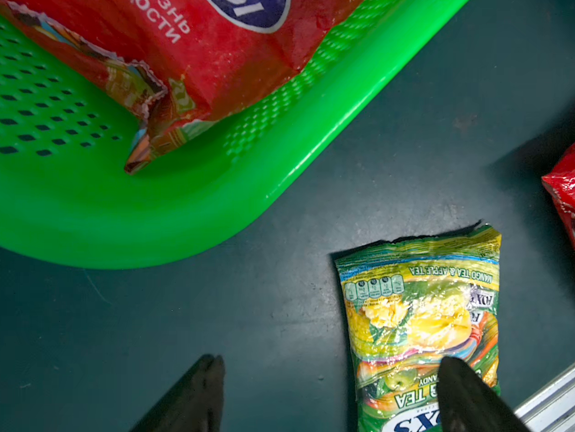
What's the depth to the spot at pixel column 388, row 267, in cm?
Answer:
~21.3 centimeters
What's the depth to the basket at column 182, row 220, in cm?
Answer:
~11.4 centimeters
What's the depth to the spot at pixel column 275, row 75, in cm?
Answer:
~15.0 centimeters
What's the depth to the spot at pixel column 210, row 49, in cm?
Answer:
~13.9 centimeters
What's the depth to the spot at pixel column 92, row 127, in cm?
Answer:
~14.5 centimeters
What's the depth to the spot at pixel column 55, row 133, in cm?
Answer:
~12.9 centimeters
